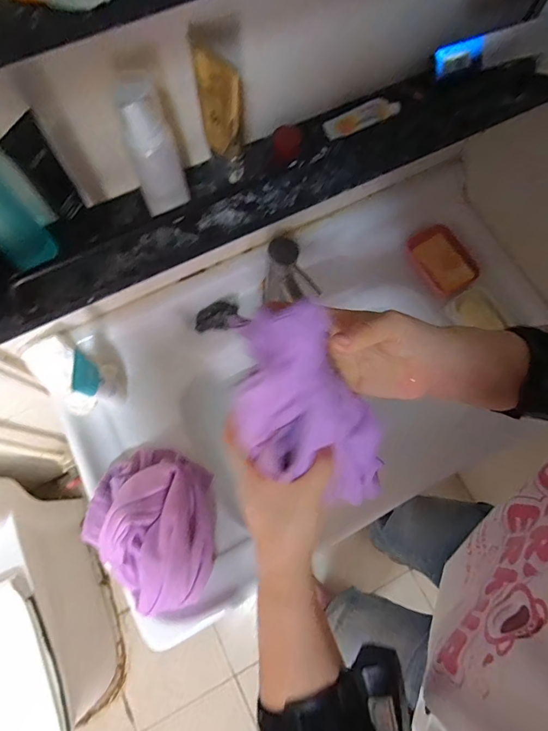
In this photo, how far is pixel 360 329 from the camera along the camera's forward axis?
0.296 m

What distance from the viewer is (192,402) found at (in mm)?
725

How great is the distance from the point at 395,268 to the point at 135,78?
1.792 feet

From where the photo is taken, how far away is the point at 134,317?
0.659m

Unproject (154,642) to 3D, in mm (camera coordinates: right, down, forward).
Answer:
(-163, 378, 555)

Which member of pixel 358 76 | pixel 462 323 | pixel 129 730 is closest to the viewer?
pixel 358 76

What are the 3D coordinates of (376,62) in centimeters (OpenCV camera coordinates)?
(12.7, -37.6, 50.4)

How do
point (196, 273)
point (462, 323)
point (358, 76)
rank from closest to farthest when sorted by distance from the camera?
point (358, 76) < point (196, 273) < point (462, 323)

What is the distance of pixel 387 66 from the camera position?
0.504 m

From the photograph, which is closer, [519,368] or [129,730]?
[519,368]

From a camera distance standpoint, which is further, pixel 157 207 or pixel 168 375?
pixel 168 375

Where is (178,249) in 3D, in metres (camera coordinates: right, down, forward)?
(-0.100, -0.121, 0.425)

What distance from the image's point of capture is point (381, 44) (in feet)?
1.543

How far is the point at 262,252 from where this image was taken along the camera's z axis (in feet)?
2.284

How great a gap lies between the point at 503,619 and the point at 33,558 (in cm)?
120.2

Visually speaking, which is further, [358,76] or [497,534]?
[358,76]

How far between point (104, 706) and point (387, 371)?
4.563ft

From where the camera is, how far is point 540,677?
216 millimetres

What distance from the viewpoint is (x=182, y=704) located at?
1.190 meters

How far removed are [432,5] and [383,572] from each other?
1.405 meters

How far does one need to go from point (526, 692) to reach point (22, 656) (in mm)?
1221

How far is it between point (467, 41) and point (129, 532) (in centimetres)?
68.8

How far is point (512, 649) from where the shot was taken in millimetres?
244
